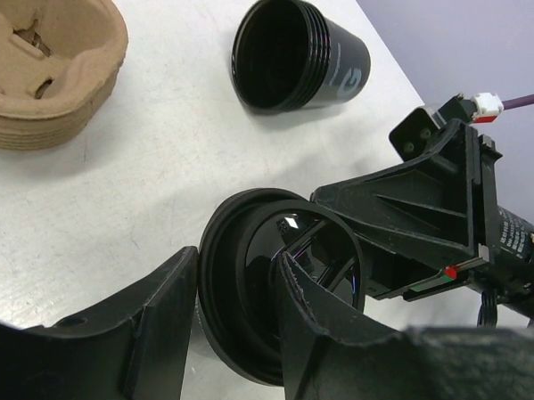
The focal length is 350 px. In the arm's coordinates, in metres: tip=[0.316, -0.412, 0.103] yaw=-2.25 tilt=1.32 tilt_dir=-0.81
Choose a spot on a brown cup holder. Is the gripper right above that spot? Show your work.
Brown cup holder: at (44, 60)
Going straight down, the gripper lands at: (235, 258)
Offset right in the image ≈ -0.100 m
Offset up in the image ≈ 0.122 m
Image right, in the arm's axes = (cos(yaw), sin(yaw)) = (cos(-2.25), sin(-2.25)) = (-0.628, -0.778)
Image up, in the arm's axes = (-sin(yaw), cos(yaw)) = (0.778, -0.628)
Move = offset right * image right + offset up * image up = -0.100 * (-0.628, -0.778) + 0.122 * (0.778, -0.628) = (0.158, 0.001) m
Target = tip + move = (0.316, -0.412) + (0.158, 0.001) = (0.474, -0.411) m
Distance to move = sqrt(0.158^2 + 0.001^2) = 0.158 m
Lined up (within 0.02 m)? 0.158 >= 0.02, so no
